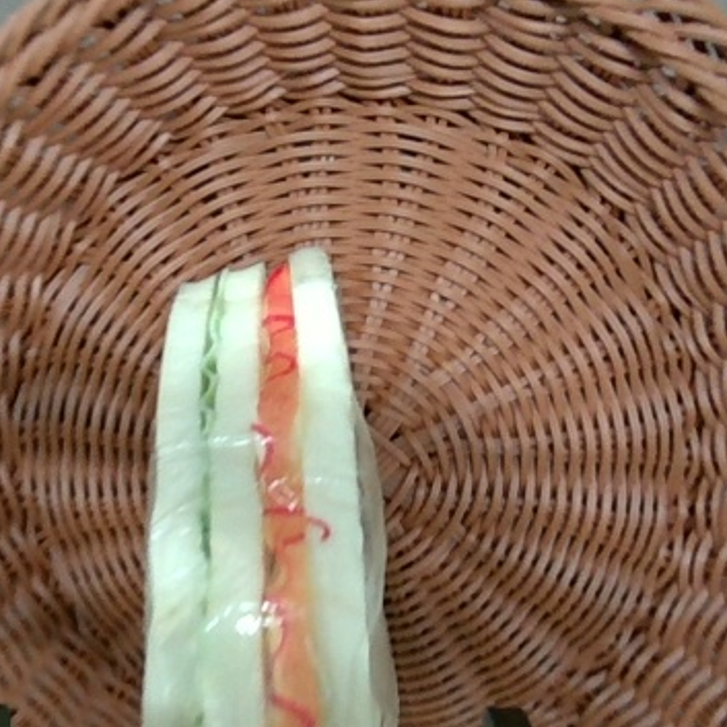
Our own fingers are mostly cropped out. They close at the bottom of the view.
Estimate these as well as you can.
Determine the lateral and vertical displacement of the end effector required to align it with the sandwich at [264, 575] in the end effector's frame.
0.2cm right, 2.7cm up

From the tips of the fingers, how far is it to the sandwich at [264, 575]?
3.0cm

